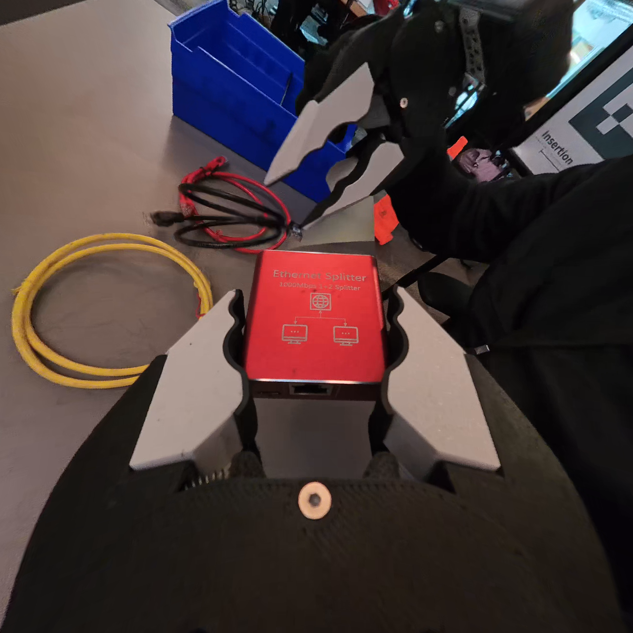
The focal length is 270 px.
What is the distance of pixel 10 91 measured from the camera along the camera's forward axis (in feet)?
0.930

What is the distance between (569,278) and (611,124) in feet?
1.242

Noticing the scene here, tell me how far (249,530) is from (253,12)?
133.03 inches

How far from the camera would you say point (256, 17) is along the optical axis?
2312mm

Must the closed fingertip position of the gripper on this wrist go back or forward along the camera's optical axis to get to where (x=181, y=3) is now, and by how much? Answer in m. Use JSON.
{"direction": "forward", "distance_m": 1.774}

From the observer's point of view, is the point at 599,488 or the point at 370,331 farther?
the point at 599,488

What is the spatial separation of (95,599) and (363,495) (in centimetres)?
4.3

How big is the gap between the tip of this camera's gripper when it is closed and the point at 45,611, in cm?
13.3

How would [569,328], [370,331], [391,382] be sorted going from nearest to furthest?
[391,382] → [370,331] → [569,328]

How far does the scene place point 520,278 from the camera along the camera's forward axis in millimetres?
326

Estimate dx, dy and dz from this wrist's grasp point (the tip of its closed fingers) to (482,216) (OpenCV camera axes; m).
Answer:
(0.242, -0.131, 0.236)

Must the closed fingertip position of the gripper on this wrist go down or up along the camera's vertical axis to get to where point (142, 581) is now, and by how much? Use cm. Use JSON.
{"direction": "down", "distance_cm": 5.6}

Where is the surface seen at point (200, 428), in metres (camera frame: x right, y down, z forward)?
(-0.029, 0.028, 0.066)

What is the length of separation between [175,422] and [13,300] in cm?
25.5

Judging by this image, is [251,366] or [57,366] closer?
[251,366]

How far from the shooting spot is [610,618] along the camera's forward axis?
40 millimetres

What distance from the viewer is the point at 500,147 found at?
536mm

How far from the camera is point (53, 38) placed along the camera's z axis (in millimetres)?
342

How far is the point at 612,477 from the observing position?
0.702 ft

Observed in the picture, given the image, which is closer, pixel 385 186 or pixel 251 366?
pixel 251 366

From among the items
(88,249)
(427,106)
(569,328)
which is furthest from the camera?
(569,328)

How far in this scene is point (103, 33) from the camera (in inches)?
15.42

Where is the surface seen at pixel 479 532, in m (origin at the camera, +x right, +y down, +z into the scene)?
(0.028, 0.037, 0.045)

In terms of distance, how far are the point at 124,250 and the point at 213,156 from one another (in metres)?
0.219

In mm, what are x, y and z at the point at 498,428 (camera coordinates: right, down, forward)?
(45, 28, 66)

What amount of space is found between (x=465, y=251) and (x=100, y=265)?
486 millimetres

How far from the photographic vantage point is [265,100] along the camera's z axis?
13.96 inches
